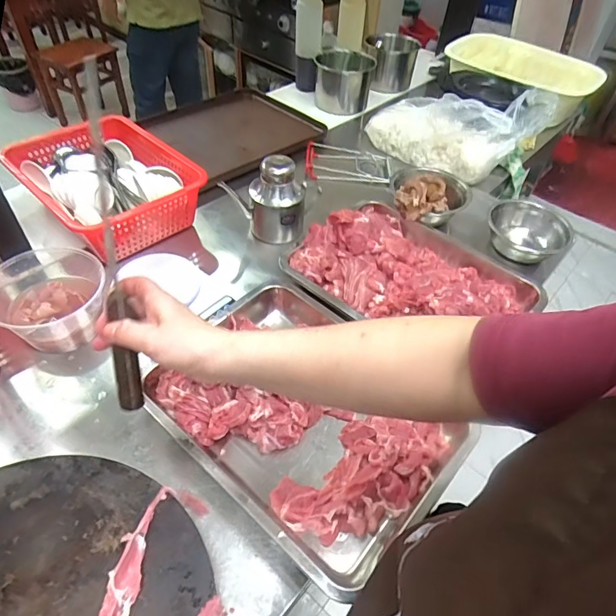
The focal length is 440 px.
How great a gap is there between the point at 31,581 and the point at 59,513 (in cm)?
5.6

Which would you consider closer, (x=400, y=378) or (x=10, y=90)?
(x=400, y=378)

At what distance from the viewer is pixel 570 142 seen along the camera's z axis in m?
2.243

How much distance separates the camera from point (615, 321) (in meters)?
0.248

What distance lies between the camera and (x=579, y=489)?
18.0 cm

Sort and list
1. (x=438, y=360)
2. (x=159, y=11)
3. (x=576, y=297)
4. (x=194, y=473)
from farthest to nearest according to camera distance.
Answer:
(x=576, y=297), (x=159, y=11), (x=194, y=473), (x=438, y=360)

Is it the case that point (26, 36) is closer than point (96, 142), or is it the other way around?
point (96, 142)

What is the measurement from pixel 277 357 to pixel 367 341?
0.072 meters

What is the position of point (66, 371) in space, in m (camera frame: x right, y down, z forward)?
(-0.320, 0.084, 0.587)

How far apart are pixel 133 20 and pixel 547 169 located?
2000mm

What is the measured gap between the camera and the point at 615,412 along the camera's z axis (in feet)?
0.636

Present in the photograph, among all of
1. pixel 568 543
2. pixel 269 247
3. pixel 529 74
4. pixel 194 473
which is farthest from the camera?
pixel 529 74

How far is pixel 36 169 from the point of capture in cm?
70.3

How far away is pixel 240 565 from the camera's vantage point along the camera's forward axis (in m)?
0.439

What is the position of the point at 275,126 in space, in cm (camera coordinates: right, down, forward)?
(-7.5, -41.6, 102.6)

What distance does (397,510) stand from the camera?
18.41 inches

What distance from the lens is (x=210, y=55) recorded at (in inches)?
87.05

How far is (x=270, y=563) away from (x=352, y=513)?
97mm

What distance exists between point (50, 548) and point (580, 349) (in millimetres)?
461

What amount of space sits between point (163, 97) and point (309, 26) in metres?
1.429

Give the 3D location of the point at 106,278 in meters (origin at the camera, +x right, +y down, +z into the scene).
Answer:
(-0.271, -0.039, 0.599)

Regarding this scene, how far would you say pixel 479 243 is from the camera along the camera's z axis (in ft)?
2.711

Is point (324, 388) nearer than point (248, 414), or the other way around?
point (324, 388)
